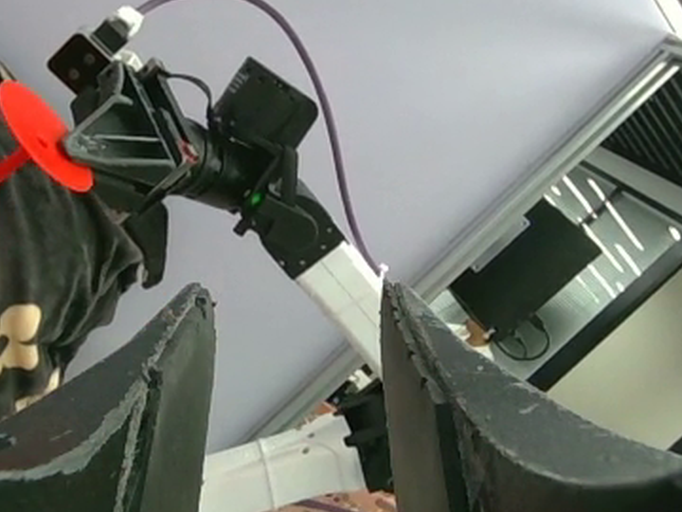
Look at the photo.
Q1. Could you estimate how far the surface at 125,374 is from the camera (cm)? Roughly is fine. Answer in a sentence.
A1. The surface at 125,374 lies at roughly 9 centimeters from the camera.

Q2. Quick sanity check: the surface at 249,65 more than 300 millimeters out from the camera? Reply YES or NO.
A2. YES

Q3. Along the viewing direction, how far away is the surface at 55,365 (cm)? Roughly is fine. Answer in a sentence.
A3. In camera coordinates, the surface at 55,365 has a depth of 82 centimeters.

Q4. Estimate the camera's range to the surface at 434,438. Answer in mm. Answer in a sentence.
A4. The surface at 434,438 sits 86 millimeters from the camera.

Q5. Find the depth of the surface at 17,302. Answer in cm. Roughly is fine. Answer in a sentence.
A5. The surface at 17,302 is at a depth of 70 centimeters.

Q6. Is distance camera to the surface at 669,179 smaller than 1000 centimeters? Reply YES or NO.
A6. YES

